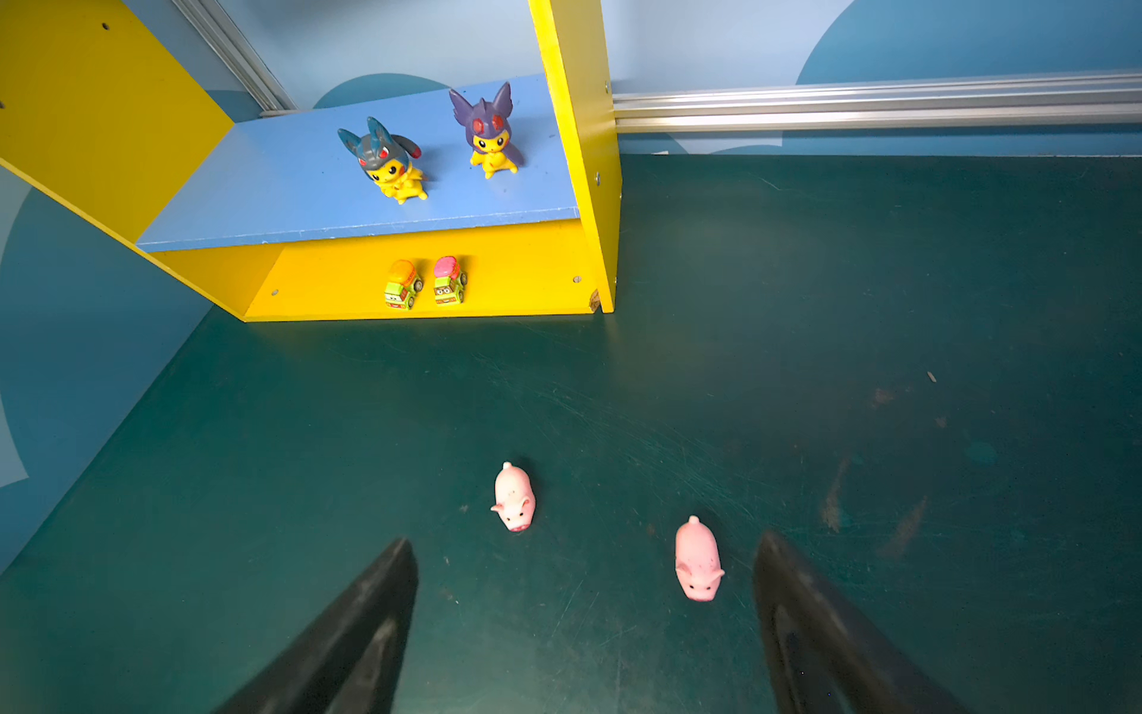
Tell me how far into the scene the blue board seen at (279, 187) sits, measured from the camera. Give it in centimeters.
Its depth is about 43.4 cm.
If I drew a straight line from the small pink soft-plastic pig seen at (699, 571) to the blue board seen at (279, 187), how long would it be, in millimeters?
About 533 mm.
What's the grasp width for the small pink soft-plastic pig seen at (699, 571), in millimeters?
Looks like 32 mm.
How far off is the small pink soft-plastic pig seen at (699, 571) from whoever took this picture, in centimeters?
Roughly 28.7 cm from the viewpoint.
